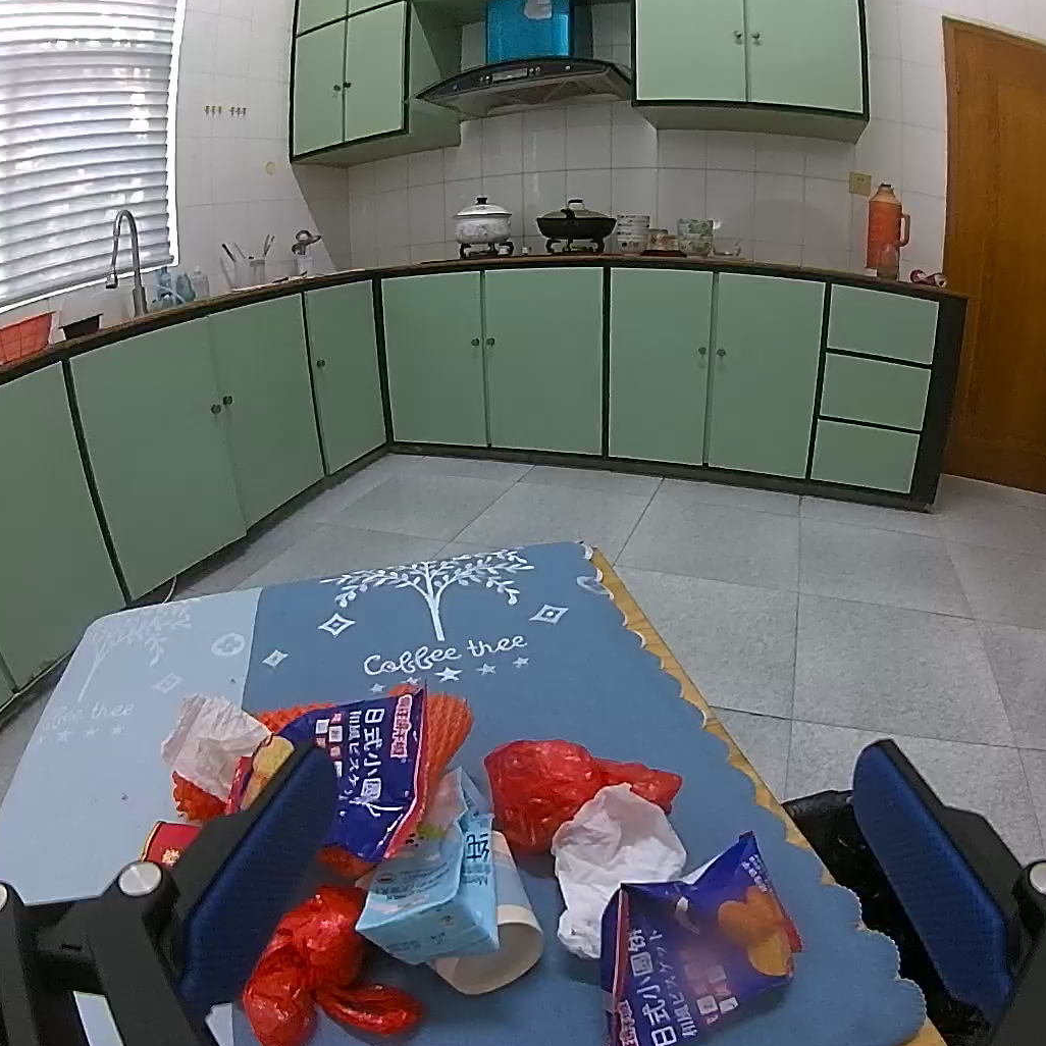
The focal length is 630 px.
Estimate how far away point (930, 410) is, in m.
1.818
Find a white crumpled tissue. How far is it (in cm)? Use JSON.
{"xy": [620, 852], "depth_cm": 29.2}
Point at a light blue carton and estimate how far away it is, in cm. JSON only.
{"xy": [431, 888], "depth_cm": 23.0}
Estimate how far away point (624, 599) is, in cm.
57.9
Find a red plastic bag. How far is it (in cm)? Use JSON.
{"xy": [564, 786], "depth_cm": 31.1}
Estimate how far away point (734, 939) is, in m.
0.245
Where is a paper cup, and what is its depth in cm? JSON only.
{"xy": [492, 959], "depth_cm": 23.8}
